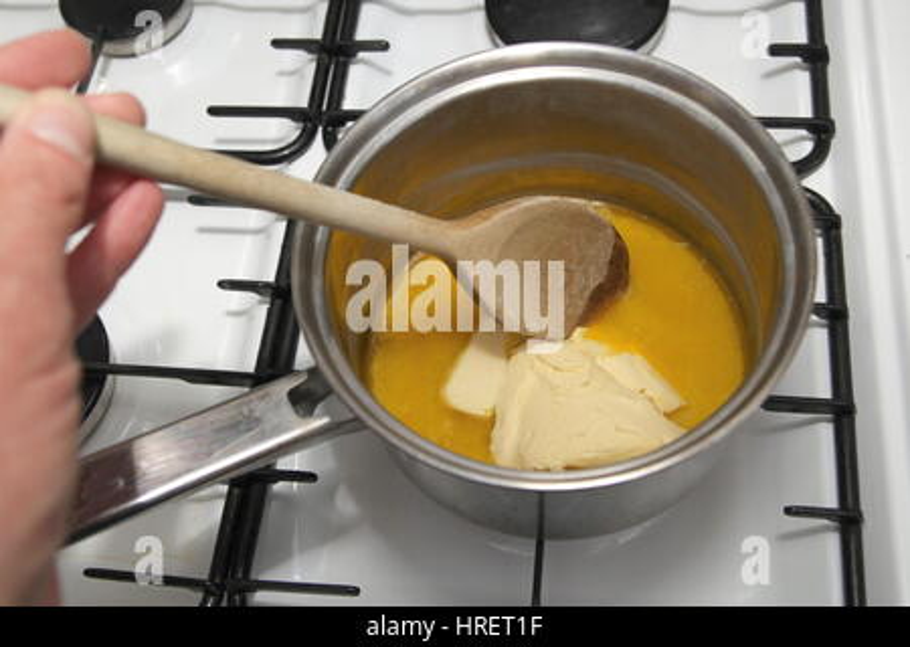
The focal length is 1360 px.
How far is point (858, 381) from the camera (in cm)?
48.1
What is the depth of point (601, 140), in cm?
51.8
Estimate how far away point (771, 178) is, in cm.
45.2
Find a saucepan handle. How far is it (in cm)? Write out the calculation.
Position in the image: (203, 449)
Edges: (73, 508), (328, 393)
Apparent size = √((328 - 73)² + (508 - 393)²) = 280 px
Physical size ≈ 8.6 cm
Depth = focal length · physical size / apparent size = 1360 · 8.6 / 280 = 41.8 cm
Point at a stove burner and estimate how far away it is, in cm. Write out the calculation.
Position in the image: (94, 385)
Edges: (83, 439), (96, 318)
Apparent size = √((96 - 83)² + (439 - 318)²) = 122 px
Physical size ≈ 4.5 cm
Depth = focal length · physical size / apparent size = 1360 · 4.5 / 122 = 50.2 cm
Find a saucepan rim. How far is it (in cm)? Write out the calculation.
Position in the image: (542, 67)
Edges: (292, 269), (809, 233)
Apparent size = √((809 - 292)² + (269 - 233)²) = 518 px
Physical size ≈ 17.3 cm
Depth = focal length · physical size / apparent size = 1360 · 17.3 / 518 = 45.4 cm
